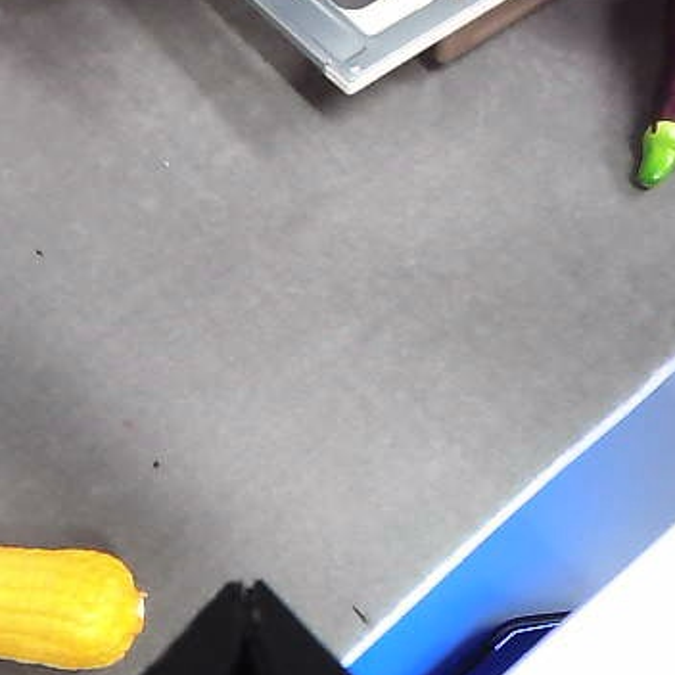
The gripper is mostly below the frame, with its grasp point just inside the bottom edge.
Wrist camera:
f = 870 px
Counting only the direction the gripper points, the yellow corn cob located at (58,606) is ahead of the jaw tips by 19 centimeters.
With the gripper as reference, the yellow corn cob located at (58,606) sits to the left.
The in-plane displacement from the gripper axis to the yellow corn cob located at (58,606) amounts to 7 centimeters left and 11 centimeters down.
